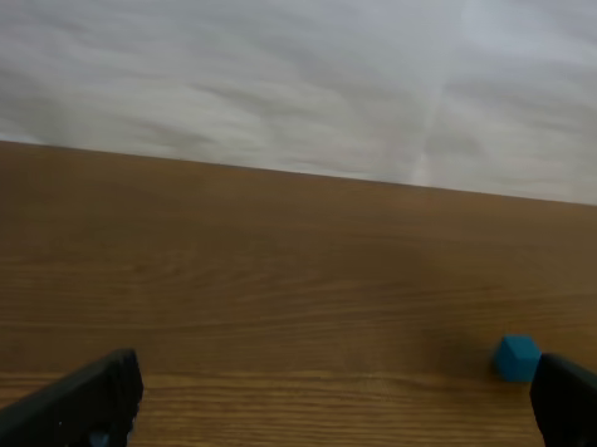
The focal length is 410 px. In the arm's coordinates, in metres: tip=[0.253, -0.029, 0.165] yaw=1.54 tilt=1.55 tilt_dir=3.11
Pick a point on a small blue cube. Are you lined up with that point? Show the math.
Small blue cube: at (518, 355)
Going straight down, the gripper lands: below the picture
Error right in the picture ≈ 0.169 m
Error up in the picture ≈ 0.183 m
Picture right, in the arm's axes = (cos(yaw), sin(yaw)) = (cos(1.54), sin(1.54)) = (0.031, 1.000)
Picture up, in the arm's axes = (-sin(yaw), cos(yaw)) = (-1.000, 0.031)
Move = error right × picture right + error up × picture up = 0.169 × (0.031, 1.000) + 0.183 × (-1.000, 0.031) = (-0.178, 0.175) m
Goal = tip + move = (0.253, -0.029) + (-0.178, 0.175) = (0.075, 0.146) m
Distance to move = √((-0.178)² + 0.175²) = 0.250 m
Lined up (within 0.02 m)? 0.250 ≥ 0.02, so no
